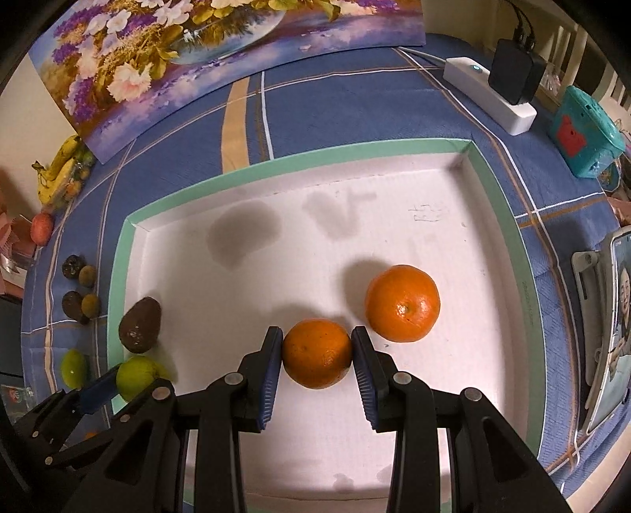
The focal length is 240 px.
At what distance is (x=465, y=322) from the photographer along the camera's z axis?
121 millimetres

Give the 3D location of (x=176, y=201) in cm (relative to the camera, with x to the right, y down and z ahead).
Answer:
(-10.9, -5.5, 16.4)

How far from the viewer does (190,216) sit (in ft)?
0.592

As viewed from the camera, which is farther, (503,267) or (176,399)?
(503,267)

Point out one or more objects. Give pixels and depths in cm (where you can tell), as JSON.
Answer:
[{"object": "teal box", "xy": [587, 133]}, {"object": "mango", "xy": [136, 376], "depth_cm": 11.8}, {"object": "orange", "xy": [317, 353], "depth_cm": 10.0}, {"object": "power strip", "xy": [489, 100], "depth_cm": 15.0}, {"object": "tray", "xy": [508, 220], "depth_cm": 10.8}]

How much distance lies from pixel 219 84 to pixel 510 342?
42.3cm

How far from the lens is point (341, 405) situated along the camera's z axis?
0.122 meters

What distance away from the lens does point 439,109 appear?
0.554ft

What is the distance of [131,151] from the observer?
0.259 m

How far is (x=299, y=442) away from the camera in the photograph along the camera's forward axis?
0.119 m

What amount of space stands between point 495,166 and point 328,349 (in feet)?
0.617

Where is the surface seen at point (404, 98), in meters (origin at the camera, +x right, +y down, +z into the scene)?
(0.088, -0.168, 0.179)

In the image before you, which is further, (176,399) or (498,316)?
(498,316)

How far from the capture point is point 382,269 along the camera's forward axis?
0.140 metres

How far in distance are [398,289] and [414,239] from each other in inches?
2.00

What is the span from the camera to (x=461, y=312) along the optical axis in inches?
4.84

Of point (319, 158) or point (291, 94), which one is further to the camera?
point (291, 94)

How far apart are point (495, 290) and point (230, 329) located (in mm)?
172
